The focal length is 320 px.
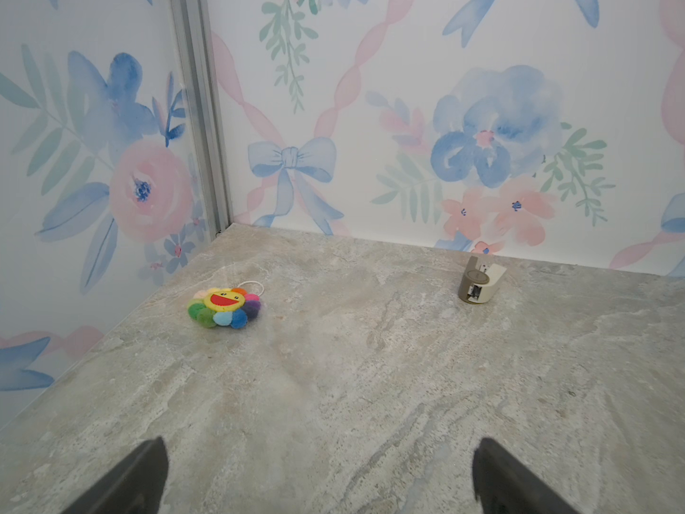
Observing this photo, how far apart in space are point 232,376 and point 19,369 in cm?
19.2

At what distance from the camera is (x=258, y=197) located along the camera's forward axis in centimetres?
52.4

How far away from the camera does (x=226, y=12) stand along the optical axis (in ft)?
1.36

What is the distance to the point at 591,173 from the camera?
436mm

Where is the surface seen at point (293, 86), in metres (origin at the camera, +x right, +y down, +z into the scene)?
(-0.070, -0.219, 0.444)

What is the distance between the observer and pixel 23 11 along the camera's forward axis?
0.24 meters

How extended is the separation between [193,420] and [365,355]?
148 mm

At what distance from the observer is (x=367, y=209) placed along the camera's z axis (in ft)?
1.64

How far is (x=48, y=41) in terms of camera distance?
261 mm

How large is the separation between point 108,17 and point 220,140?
18.3 centimetres

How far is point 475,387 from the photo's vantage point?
0.874 ft

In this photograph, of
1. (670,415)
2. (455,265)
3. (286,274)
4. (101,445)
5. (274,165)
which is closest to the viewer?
(101,445)

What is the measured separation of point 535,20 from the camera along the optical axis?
1.256ft

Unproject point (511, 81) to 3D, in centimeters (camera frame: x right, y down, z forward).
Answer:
(20.1, -19.7, 40.9)

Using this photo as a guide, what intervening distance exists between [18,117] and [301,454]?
1.081 feet

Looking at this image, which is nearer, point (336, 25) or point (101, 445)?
point (101, 445)

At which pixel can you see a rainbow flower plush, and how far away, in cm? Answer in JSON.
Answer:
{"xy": [225, 307], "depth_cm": 30.0}

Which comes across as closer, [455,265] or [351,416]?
[351,416]
